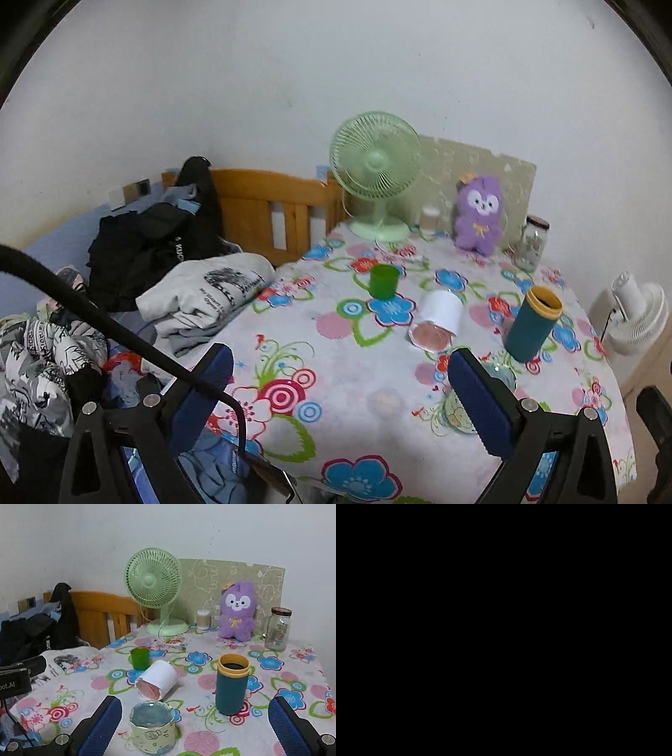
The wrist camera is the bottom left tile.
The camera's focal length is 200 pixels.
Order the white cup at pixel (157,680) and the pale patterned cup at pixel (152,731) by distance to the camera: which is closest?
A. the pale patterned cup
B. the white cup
A.
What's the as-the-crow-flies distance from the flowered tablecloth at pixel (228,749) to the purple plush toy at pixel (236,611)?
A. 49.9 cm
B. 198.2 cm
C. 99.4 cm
A.
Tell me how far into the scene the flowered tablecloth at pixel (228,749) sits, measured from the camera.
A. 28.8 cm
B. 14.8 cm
A.
